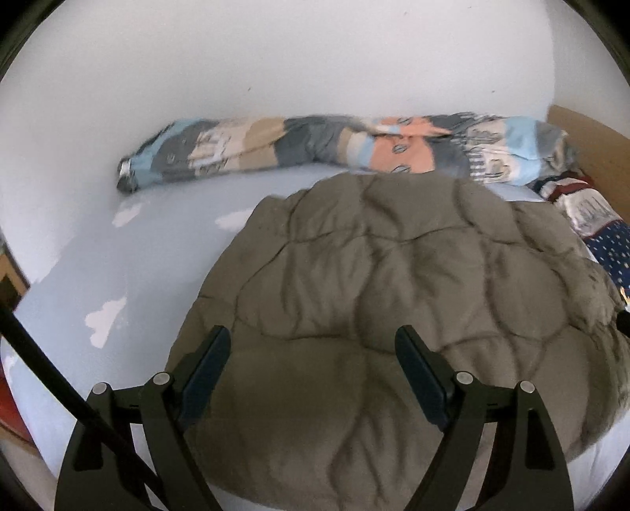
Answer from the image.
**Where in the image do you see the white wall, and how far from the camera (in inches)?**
column 275, row 59, 31.7in

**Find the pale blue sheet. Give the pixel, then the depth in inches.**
column 130, row 251, 15.6in

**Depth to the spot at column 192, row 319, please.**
6.2in

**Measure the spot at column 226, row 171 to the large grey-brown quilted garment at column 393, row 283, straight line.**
26.5in

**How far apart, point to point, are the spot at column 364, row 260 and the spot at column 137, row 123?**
43.2in

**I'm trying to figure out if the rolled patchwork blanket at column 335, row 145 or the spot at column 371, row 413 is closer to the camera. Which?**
the spot at column 371, row 413

